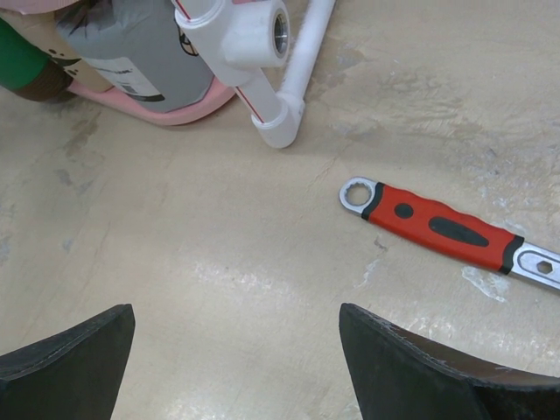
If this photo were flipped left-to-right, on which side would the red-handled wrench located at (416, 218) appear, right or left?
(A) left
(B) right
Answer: (A) left
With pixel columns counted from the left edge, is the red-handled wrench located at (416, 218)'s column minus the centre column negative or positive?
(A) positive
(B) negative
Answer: (A) positive
